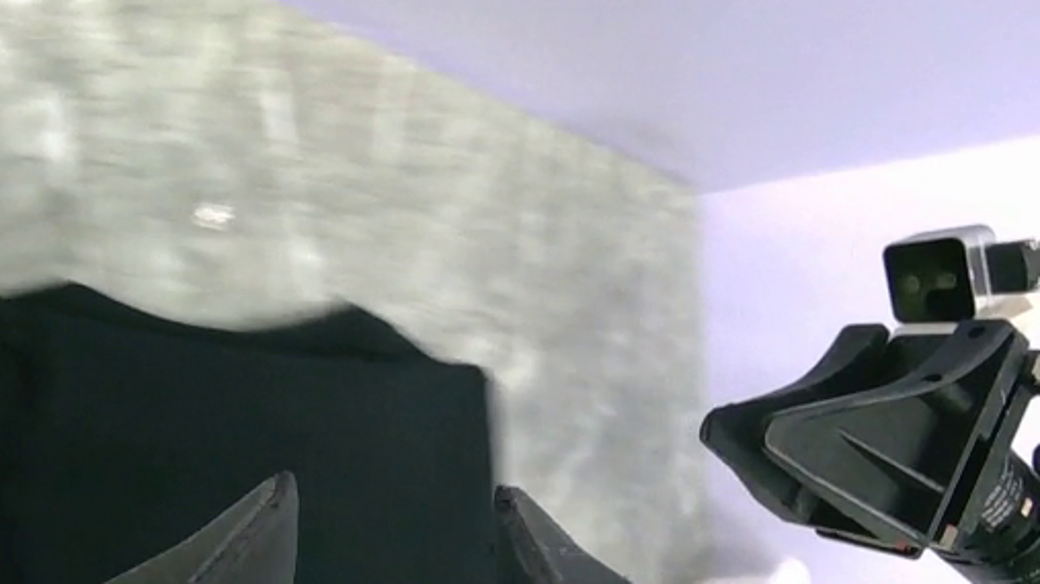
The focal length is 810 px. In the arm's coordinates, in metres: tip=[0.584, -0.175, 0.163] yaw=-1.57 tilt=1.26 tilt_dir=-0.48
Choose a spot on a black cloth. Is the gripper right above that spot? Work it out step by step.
Black cloth: at (103, 425)
Where the gripper would land: (9, 496)
Gap right in the image ≈ 0.025 m
Gap up in the image ≈ 0.022 m
Image right, in the arm's axes = (cos(yaw), sin(yaw)) = (cos(-1.57), sin(-1.57)) = (0.001, -1.000)
Image up, in the arm's axes = (-sin(yaw), cos(yaw)) = (1.000, 0.001)
Move = gap right × image right + gap up × image up = 0.025 × (0.001, -1.000) + 0.022 × (1.000, 0.001) = (0.022, -0.025) m
Target = tip + move = (0.584, -0.175) + (0.022, -0.025) = (0.606, -0.200) m
Distance to move = √(0.022² + (-0.025)²) = 0.033 m
Lined up (within 0.02 m)? 0.033 ≥ 0.02, so no
